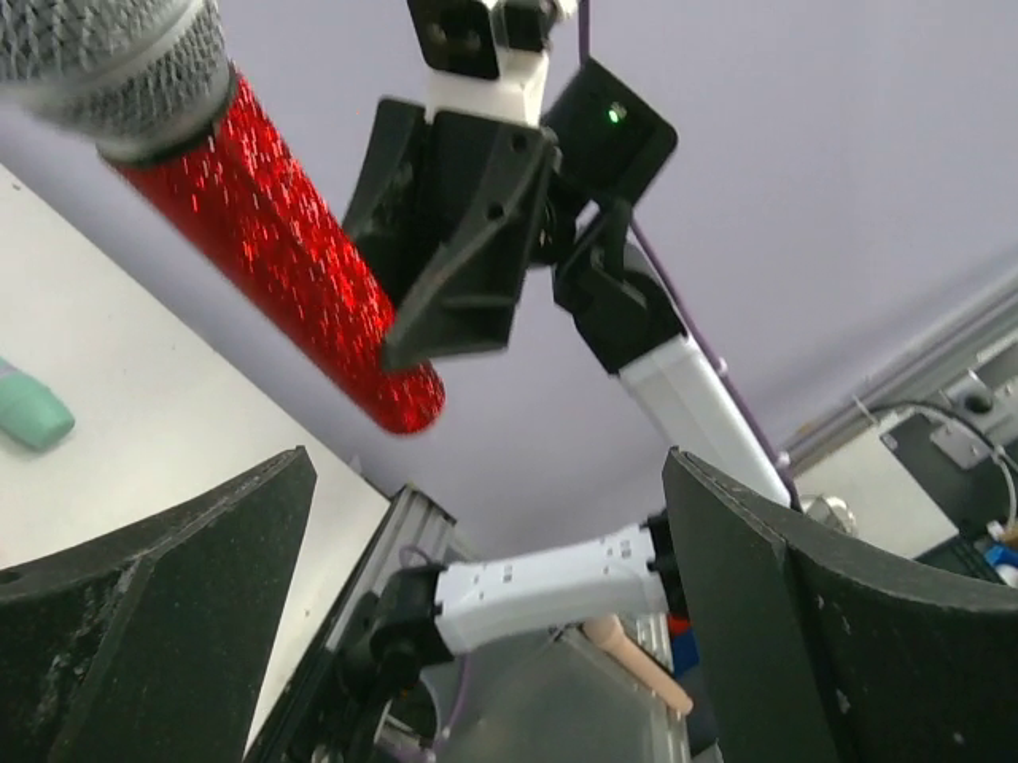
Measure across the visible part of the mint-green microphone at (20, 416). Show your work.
Real size ≈ 4.8 cm
Edges: (9, 434), (42, 384)
Size in the image = √((42 - 9)² + (434 - 384)²) = 60 px
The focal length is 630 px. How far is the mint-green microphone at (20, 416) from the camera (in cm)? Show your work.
Distance from the camera = focal length · real size / size in the image = 630 · 4.8 / 60 = 50.4 cm
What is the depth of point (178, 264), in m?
0.784
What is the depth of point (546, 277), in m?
0.732
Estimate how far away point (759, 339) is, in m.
0.731
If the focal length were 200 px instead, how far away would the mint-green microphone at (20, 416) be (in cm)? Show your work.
Distance from the camera = focal length · real size / size in the image = 200 · 4.8 / 60 = 16.0 cm
